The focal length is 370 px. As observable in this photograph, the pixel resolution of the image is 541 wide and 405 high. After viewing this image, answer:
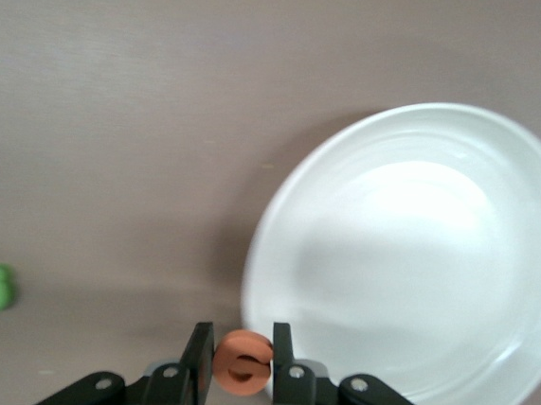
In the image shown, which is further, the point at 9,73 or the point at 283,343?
the point at 9,73

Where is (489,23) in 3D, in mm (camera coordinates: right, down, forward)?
(126, -103, 212)

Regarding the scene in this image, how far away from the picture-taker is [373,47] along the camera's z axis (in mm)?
203

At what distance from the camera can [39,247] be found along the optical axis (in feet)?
0.616

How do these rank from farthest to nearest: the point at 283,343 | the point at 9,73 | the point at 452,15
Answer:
the point at 452,15 > the point at 9,73 > the point at 283,343

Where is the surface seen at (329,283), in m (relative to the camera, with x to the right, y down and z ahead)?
(0.033, 0.046, 0.207)

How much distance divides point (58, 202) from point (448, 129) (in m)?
0.208

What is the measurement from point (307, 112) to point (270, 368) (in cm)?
13.1

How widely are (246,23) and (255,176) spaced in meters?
0.080

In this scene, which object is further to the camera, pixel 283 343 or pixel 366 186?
pixel 366 186

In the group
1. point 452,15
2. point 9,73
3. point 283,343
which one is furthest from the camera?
point 452,15

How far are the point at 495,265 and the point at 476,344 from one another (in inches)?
2.04

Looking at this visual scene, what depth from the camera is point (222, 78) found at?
193mm

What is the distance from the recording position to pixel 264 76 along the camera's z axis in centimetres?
19.6

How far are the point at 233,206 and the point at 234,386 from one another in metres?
0.093

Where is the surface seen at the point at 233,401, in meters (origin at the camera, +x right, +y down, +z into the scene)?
(-0.022, 0.119, 0.214)

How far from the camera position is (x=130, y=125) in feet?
0.618

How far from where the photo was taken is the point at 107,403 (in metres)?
0.102

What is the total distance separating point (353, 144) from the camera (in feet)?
0.621

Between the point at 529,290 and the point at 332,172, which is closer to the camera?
the point at 332,172

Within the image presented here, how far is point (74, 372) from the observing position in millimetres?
197

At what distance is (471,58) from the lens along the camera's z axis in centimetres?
21.3

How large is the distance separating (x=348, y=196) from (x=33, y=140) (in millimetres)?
165
